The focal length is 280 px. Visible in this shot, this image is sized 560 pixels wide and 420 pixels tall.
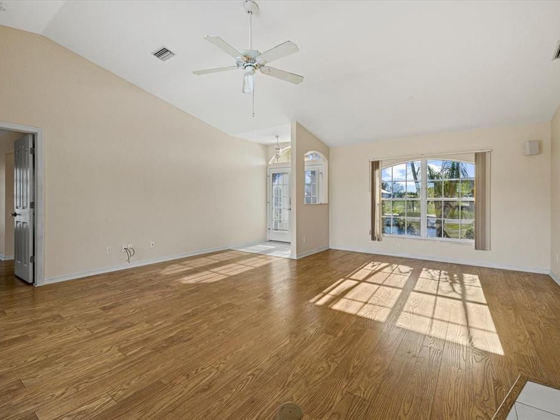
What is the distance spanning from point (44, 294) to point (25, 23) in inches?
142

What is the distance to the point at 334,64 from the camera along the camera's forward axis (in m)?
3.92

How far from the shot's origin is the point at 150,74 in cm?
469

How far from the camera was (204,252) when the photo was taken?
6419mm

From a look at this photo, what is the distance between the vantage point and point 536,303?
3374mm

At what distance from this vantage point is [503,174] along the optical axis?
199 inches

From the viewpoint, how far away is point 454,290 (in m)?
3.89

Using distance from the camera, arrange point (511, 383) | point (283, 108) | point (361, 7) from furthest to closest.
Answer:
point (283, 108)
point (361, 7)
point (511, 383)

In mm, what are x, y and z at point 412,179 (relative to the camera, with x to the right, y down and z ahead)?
(2883, -665, 6087)

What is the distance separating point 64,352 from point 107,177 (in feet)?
10.6

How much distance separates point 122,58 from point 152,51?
25.8 inches

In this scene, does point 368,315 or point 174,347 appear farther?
point 368,315

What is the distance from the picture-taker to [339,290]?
3.90 meters

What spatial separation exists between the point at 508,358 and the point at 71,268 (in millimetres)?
5481

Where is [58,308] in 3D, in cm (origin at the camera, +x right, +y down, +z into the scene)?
(-256, 114, 323)

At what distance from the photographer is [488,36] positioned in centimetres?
313

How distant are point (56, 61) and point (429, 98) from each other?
5757 millimetres

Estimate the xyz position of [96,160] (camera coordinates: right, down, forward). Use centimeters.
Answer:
(-303, -82, 460)

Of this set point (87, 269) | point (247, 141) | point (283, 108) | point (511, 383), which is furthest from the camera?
point (247, 141)

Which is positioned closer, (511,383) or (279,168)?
(511,383)

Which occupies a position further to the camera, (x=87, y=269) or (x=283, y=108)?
(x=283, y=108)

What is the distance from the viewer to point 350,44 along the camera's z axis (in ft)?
11.4

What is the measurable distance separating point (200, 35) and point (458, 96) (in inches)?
154
